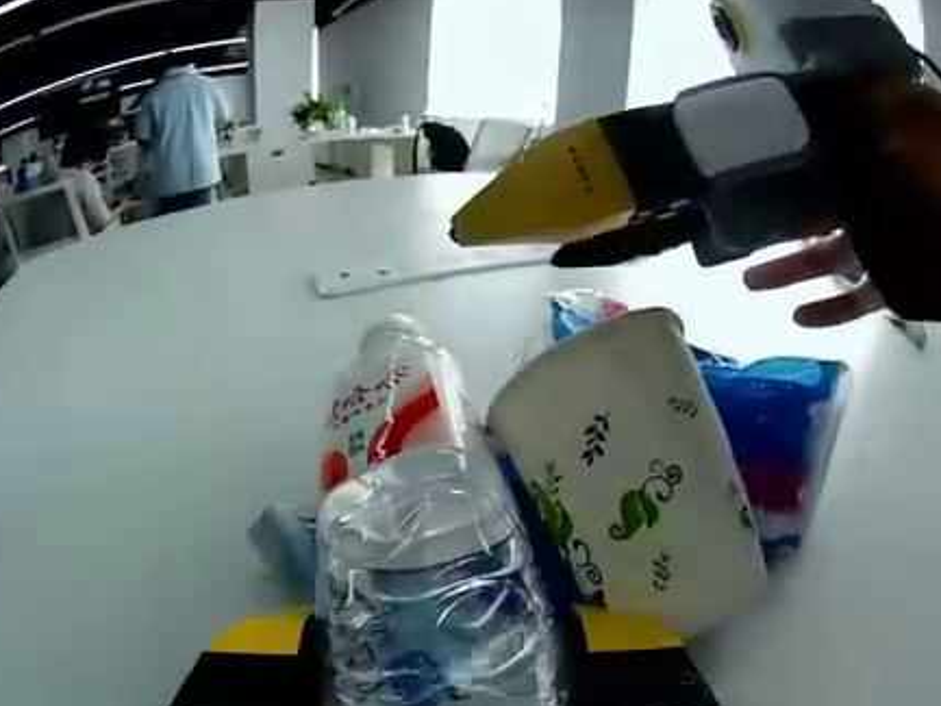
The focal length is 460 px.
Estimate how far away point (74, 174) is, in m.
1.30
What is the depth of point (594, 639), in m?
0.09
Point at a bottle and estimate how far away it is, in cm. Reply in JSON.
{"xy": [435, 611], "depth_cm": 10.3}
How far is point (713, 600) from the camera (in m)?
0.09
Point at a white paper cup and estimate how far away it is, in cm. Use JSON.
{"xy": [609, 429], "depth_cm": 10.6}
